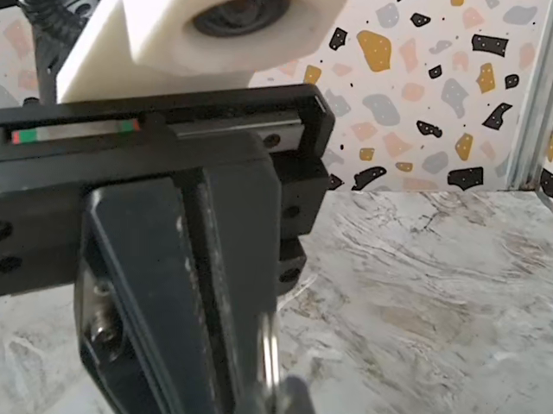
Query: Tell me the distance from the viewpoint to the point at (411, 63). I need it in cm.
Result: 77.9 centimeters
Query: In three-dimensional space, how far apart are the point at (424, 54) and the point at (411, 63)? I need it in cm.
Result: 2.1 centimeters
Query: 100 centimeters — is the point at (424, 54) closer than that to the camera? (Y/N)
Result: Y
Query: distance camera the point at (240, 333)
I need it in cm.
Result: 13.7 centimeters
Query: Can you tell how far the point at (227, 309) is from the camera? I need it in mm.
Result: 138 millimeters
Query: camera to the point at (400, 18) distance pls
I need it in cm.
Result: 74.5 centimeters
